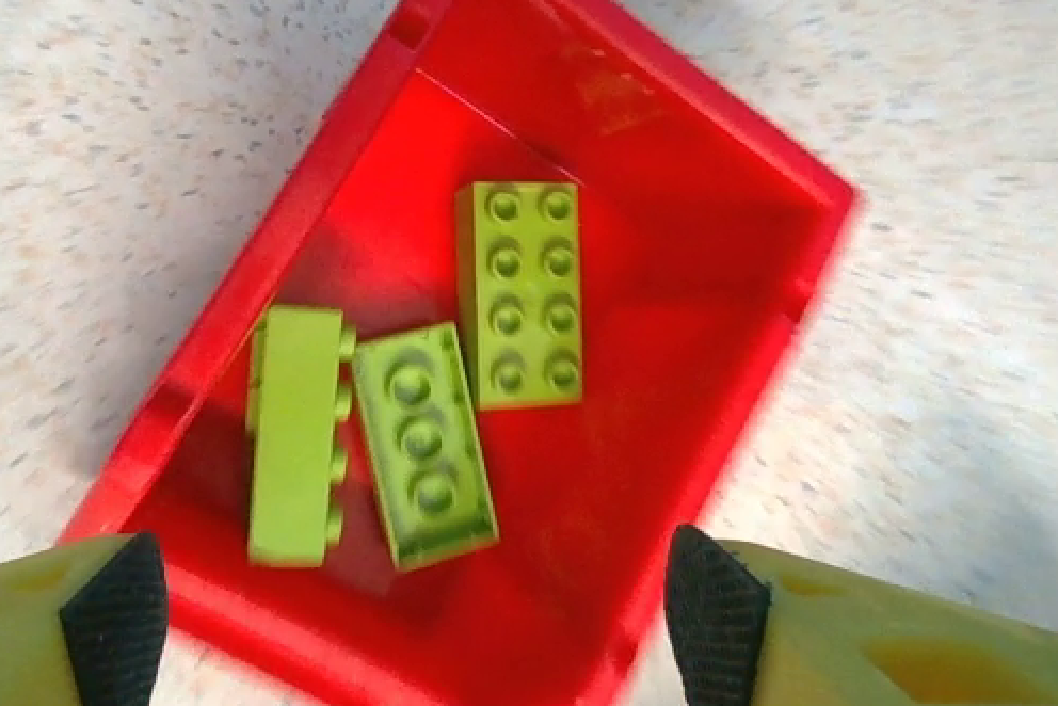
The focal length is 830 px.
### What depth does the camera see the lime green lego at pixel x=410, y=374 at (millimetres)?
237

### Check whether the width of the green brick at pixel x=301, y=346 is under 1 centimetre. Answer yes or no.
no

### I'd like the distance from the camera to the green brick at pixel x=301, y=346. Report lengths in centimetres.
20.9

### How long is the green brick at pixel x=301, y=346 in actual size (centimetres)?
6.4

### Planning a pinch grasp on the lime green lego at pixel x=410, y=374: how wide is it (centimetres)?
3.1

